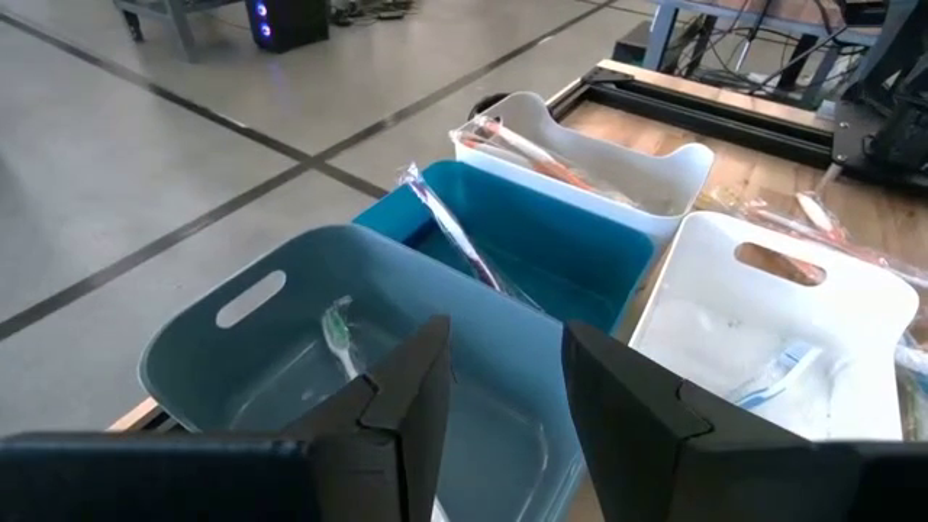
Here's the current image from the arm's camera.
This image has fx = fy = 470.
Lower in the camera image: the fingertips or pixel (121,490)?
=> Pixel (121,490)
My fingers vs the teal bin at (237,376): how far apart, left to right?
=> Left 0.145 m
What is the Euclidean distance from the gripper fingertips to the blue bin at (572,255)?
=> ~0.272 m
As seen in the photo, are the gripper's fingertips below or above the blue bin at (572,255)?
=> Below
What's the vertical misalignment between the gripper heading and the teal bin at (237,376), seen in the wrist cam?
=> Down 0.099 m
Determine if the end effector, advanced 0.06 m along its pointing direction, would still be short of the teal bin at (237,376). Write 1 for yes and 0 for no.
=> 1
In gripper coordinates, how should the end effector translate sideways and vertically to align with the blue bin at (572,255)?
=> Right 0.072 m / down 0.065 m
